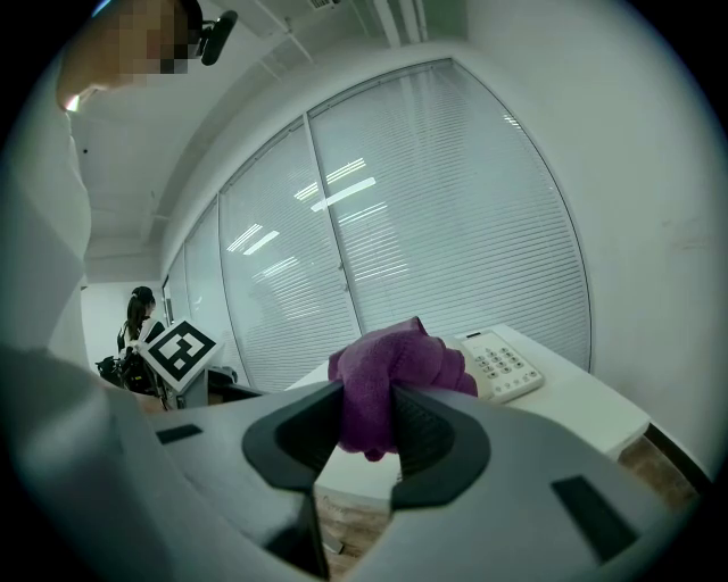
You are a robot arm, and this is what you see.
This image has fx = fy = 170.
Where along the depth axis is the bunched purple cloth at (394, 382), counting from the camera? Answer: About 9.3 centimetres
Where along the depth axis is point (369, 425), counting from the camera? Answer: About 8.2 centimetres
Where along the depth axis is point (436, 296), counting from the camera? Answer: About 70.4 centimetres
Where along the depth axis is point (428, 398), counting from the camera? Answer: About 7.1 centimetres
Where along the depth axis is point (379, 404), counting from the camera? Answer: About 8.6 centimetres
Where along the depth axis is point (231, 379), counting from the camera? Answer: About 11.9 centimetres
